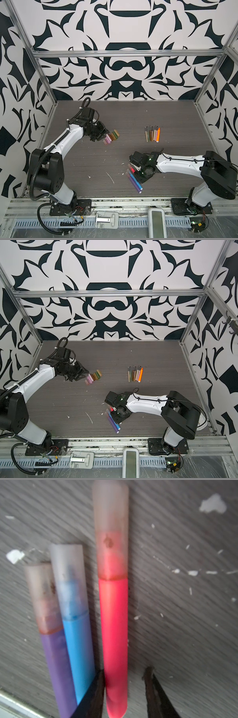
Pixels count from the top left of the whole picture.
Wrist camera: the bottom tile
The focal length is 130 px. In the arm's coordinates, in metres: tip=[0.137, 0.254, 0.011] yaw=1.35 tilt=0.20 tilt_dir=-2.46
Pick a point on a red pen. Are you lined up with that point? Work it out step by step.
Red pen: pixel (114, 624)
Where the gripper would land: (124, 676)
Gap right in the image ~ -0.004 m
Gap up in the image ~ 0.045 m
Image right, in the arm's axes = (cos(yaw), sin(yaw)) = (cos(1.35), sin(1.35)) = (0.219, 0.976)
Image up, in the arm's axes = (-sin(yaw), cos(yaw)) = (-0.976, 0.219)
Move = gap right * image right + gap up * image up = -0.004 * (0.219, 0.976) + 0.045 * (-0.976, 0.219) = (-0.045, 0.006) m
Target = tip + move = (0.137, 0.254) + (-0.045, 0.006) = (0.092, 0.260) m
Length of the move = sqrt((-0.045)**2 + 0.006**2) = 0.045 m
Lined up (within 0.02 m)? 0.045 >= 0.02, so no
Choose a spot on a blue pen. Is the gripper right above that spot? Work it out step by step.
Blue pen: pixel (76, 634)
Where the gripper would land: (124, 676)
Gap right in the image ~ -0.026 m
Gap up in the image ~ 0.037 m
Image right, in the arm's axes = (cos(yaw), sin(yaw)) = (cos(1.35), sin(1.35)) = (0.219, 0.976)
Image up, in the arm's axes = (-sin(yaw), cos(yaw)) = (-0.976, 0.219)
Move = gap right * image right + gap up * image up = -0.026 * (0.219, 0.976) + 0.037 * (-0.976, 0.219) = (-0.042, -0.017) m
Target = tip + move = (0.137, 0.254) + (-0.042, -0.017) = (0.095, 0.237) m
Length of the move = sqrt((-0.042)**2 + (-0.017)**2) = 0.045 m
Lined up (within 0.02 m)? 0.045 >= 0.02, so no
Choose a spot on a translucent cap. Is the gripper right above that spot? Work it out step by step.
Translucent cap: pixel (110, 531)
Where the gripper would land: (124, 676)
Gap right in the image ~ -0.005 m
Gap up in the image ~ 0.086 m
Image right, in the arm's axes = (cos(yaw), sin(yaw)) = (cos(1.35), sin(1.35)) = (0.219, 0.976)
Image up, in the arm's axes = (-sin(yaw), cos(yaw)) = (-0.976, 0.219)
Move = gap right * image right + gap up * image up = -0.005 * (0.219, 0.976) + 0.086 * (-0.976, 0.219) = (-0.085, 0.014) m
Target = tip + move = (0.137, 0.254) + (-0.085, 0.014) = (0.052, 0.268) m
Length of the move = sqrt((-0.085)**2 + 0.014**2) = 0.086 m
Lined up (within 0.02 m)? 0.086 >= 0.02, so no
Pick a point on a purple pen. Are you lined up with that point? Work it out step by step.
Purple pen: pixel (55, 655)
Where the gripper would land: (124, 676)
Gap right in the image ~ -0.041 m
Gap up in the image ~ 0.023 m
Image right, in the arm's axes = (cos(yaw), sin(yaw)) = (cos(1.35), sin(1.35)) = (0.219, 0.976)
Image up, in the arm's axes = (-sin(yaw), cos(yaw)) = (-0.976, 0.219)
Move = gap right * image right + gap up * image up = -0.041 * (0.219, 0.976) + 0.023 * (-0.976, 0.219) = (-0.031, -0.035) m
Target = tip + move = (0.137, 0.254) + (-0.031, -0.035) = (0.106, 0.219) m
Length of the move = sqrt((-0.031)**2 + (-0.035)**2) = 0.047 m
Lined up (within 0.02 m)? 0.047 >= 0.02, so no
